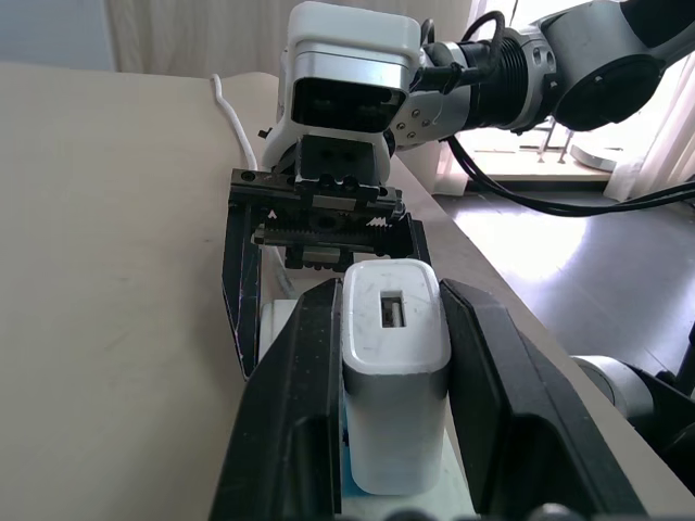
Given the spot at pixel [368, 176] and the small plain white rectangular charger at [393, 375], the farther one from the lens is the spot at pixel [368, 176].
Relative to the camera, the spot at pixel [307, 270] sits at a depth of 23.0 centimetres.
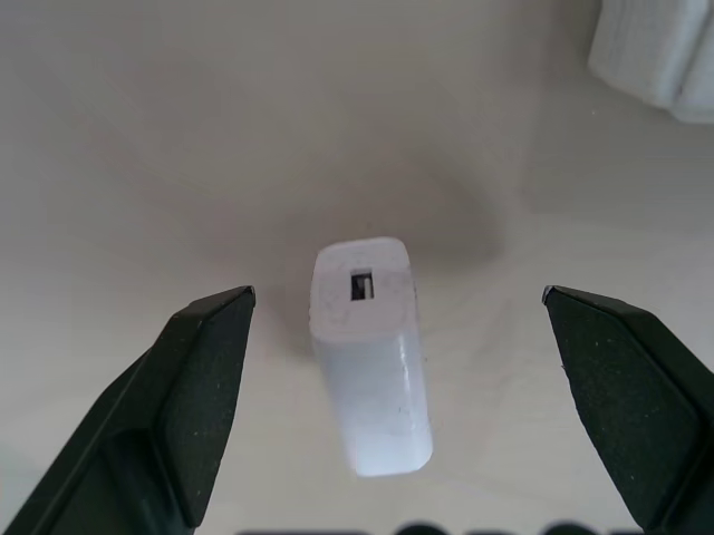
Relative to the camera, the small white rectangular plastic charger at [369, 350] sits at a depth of 9.1 centimetres.
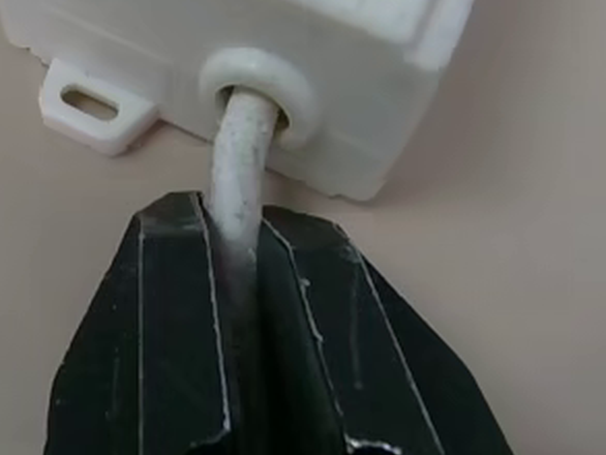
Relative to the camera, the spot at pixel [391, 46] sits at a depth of 9.7 centimetres.
